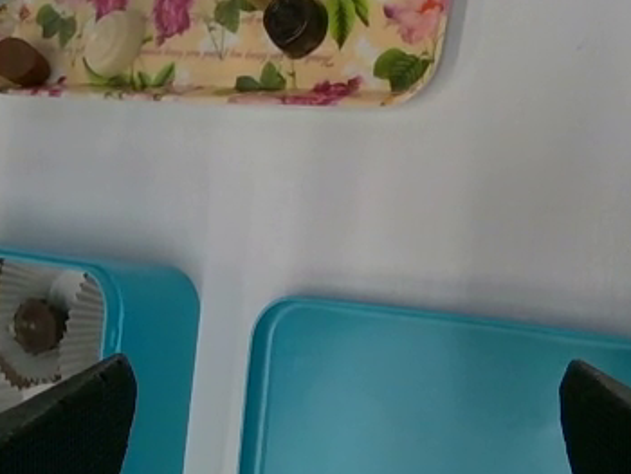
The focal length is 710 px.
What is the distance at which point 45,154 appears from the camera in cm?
42.5

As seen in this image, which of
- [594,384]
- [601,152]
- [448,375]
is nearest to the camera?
[594,384]

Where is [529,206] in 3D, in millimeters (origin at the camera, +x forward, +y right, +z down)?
(278, 85, -12)

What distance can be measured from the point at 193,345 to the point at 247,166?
0.304ft

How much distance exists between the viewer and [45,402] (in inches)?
4.59

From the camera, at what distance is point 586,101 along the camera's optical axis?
0.885ft

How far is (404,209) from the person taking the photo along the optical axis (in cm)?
30.5

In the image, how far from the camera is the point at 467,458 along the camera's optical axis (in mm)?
281

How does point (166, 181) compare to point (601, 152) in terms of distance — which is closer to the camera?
point (601, 152)

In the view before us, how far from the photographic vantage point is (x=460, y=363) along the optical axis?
0.286m

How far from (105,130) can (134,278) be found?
4.35 inches

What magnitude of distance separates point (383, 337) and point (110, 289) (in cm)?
12.1

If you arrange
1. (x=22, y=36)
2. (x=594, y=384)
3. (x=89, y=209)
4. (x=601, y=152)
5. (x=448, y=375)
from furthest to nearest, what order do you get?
1. (x=22, y=36)
2. (x=89, y=209)
3. (x=448, y=375)
4. (x=601, y=152)
5. (x=594, y=384)

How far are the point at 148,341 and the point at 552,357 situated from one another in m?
0.179

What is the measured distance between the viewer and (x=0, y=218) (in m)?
0.443

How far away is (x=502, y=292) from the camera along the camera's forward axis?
0.280 m

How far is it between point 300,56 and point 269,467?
7.58 inches

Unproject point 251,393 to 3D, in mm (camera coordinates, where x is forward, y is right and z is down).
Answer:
(333, -30, 75)

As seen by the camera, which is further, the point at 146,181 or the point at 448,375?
the point at 146,181

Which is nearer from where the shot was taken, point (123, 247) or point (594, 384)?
point (594, 384)

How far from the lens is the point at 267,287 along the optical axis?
338 millimetres

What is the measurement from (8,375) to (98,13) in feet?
0.668

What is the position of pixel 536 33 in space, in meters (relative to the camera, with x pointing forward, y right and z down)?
(0.282, 0.088, -0.081)
